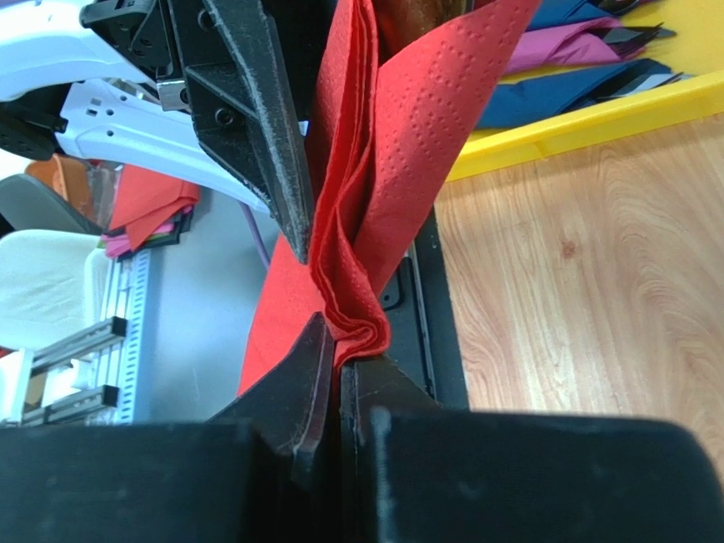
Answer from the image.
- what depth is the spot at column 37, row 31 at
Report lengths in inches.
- About 12.0 inches
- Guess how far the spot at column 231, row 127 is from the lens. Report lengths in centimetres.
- About 16.5 centimetres
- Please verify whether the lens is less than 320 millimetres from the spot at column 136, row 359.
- No
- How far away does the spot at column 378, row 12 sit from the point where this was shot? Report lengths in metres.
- About 0.131 metres
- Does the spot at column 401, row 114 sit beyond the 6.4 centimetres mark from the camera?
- Yes
